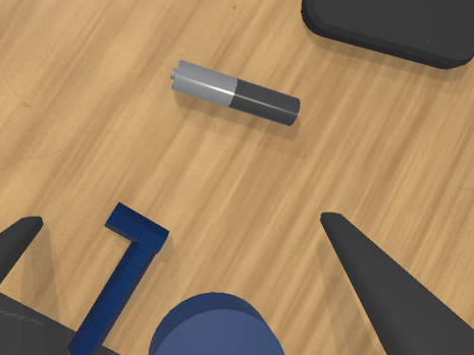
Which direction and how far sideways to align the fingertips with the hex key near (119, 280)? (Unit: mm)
19 millimeters to the left

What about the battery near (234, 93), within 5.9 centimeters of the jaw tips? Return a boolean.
True

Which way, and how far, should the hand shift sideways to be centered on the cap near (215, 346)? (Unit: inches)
0.4 inches to the right

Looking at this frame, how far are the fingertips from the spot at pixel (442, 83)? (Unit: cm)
11.7 centimeters

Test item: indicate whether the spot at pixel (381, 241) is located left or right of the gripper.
Right

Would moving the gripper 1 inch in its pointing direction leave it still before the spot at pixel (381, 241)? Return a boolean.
False

